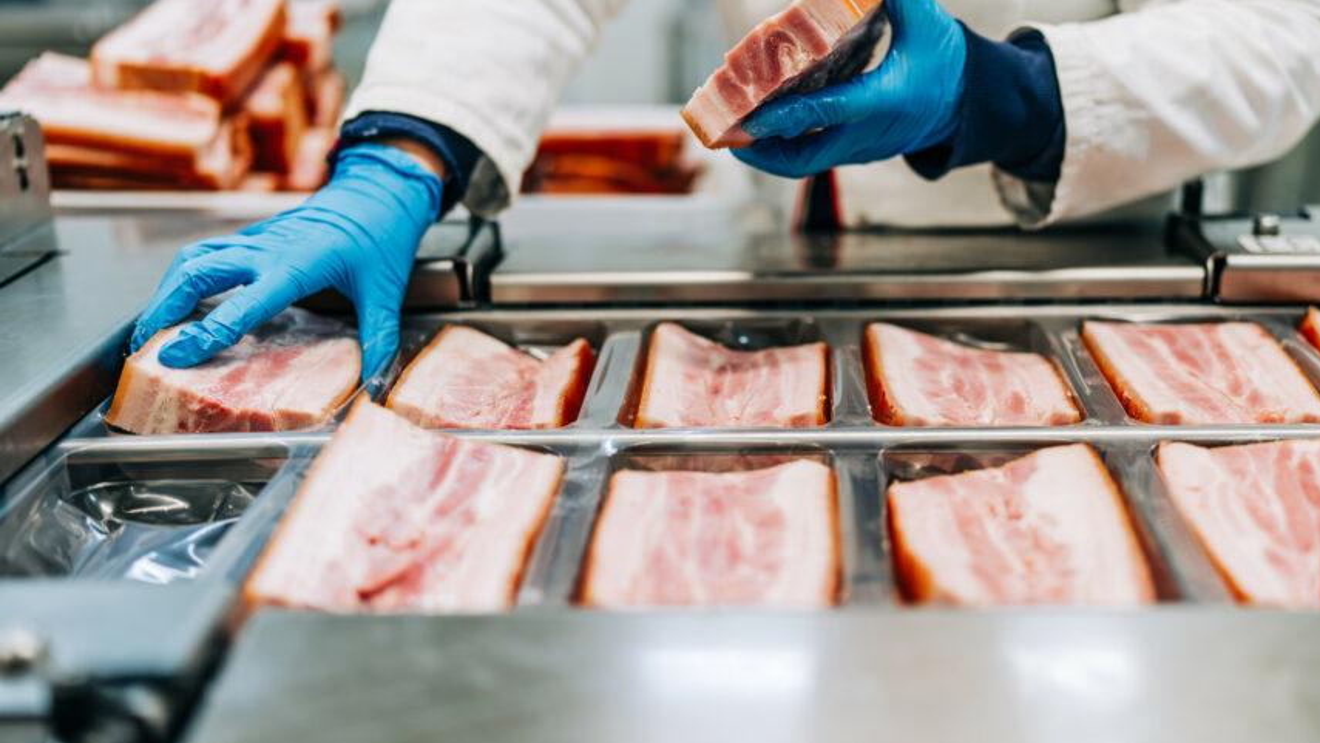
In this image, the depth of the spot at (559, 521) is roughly 77 cm.
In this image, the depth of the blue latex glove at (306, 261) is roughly 93 cm.
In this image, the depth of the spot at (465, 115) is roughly 103 cm.
